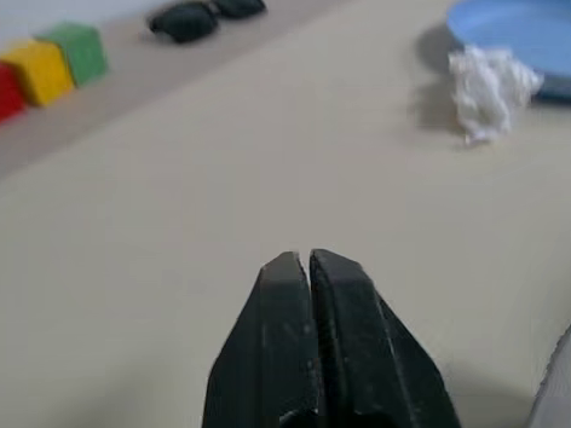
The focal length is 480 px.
Out of the point at (90, 33) and the point at (254, 18), which one is the farther away?
the point at (254, 18)
How far into the scene is the point at (451, 45), counting from the camera in m?
0.428 m
Looking from the camera, how much further away is the point at (524, 80) than the point at (427, 364) in m?
0.245 m
